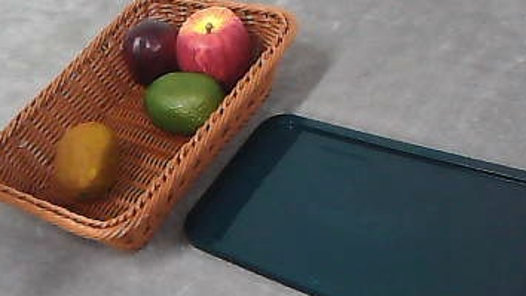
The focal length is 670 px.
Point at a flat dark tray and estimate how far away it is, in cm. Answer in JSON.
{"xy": [387, 229], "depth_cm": 50.8}
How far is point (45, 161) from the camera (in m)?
0.637
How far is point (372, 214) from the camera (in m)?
0.521
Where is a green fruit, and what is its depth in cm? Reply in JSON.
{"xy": [183, 101], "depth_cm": 58.4}
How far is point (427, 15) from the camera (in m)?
0.656
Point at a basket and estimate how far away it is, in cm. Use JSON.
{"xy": [36, 116], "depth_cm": 62.6}
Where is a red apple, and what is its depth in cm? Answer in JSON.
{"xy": [216, 40], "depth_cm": 59.6}
